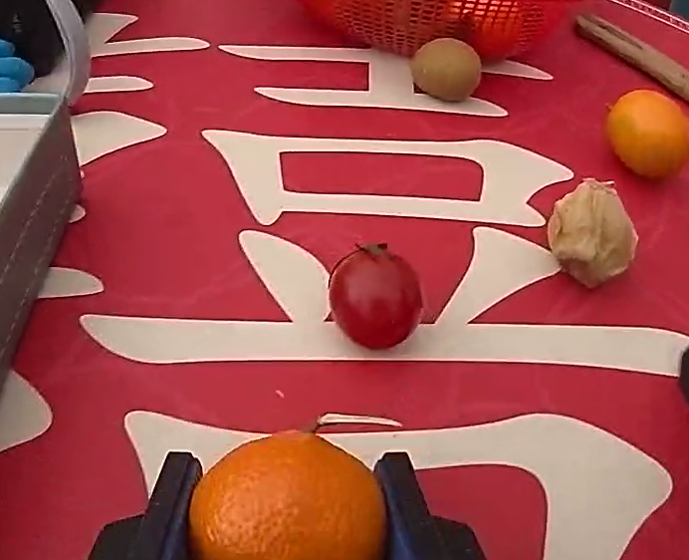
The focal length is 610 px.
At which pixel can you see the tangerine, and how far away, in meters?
(289, 521), 0.091 meters

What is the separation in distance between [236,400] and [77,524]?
47mm

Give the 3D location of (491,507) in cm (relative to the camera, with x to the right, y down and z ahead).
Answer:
(3.4, 5.0, 12.8)

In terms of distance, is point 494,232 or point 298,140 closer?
point 494,232

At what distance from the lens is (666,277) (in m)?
0.186

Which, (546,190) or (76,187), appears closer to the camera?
(76,187)

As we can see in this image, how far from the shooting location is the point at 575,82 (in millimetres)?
273

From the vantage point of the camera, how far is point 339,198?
0.193m

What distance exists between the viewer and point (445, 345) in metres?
0.158

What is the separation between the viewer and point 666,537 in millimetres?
125

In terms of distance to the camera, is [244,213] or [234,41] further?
[234,41]

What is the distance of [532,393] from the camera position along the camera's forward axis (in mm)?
150

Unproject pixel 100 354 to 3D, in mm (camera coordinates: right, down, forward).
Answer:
(-61, 18, 145)

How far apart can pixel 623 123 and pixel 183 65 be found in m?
0.180

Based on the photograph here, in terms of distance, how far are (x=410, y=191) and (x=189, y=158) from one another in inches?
2.94

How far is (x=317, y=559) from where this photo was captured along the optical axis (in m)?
0.090

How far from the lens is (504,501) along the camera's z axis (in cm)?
13.0

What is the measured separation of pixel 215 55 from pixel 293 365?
0.538ft
